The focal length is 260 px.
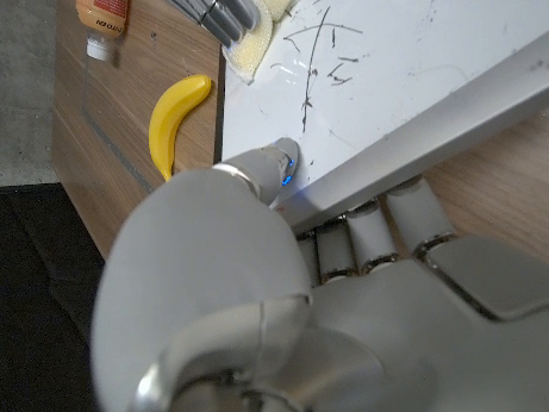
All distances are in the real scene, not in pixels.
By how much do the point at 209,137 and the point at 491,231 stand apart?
0.319 meters

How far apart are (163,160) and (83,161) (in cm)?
40.6

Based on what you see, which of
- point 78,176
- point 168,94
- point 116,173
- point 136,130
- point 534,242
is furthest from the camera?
point 78,176

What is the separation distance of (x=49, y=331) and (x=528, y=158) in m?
0.707

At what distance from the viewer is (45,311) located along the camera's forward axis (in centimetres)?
54.1

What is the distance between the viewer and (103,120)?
1.939ft

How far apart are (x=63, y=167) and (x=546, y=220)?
3.294ft

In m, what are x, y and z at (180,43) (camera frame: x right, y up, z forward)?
(-0.130, 0.210, 0.391)

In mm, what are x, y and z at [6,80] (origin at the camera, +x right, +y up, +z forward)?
(-674, 292, 738)

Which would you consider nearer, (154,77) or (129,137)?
(154,77)

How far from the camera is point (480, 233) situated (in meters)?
0.173

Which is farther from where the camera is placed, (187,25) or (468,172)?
(187,25)

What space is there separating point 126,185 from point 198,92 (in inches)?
11.46

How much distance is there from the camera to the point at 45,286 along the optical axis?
0.583 meters

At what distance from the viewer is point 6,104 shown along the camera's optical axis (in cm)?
76.0

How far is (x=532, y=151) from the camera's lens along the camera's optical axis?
0.152 meters

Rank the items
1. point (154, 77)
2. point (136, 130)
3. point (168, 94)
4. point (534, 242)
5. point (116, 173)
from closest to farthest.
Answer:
1. point (534, 242)
2. point (168, 94)
3. point (154, 77)
4. point (136, 130)
5. point (116, 173)

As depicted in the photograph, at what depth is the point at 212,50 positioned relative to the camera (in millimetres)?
345

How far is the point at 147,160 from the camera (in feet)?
1.572

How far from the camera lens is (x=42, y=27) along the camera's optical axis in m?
0.732

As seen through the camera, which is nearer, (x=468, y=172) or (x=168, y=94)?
(x=468, y=172)

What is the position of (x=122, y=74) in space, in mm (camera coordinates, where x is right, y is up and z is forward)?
(-277, 221, 517)

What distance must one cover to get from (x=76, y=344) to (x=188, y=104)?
0.451 m
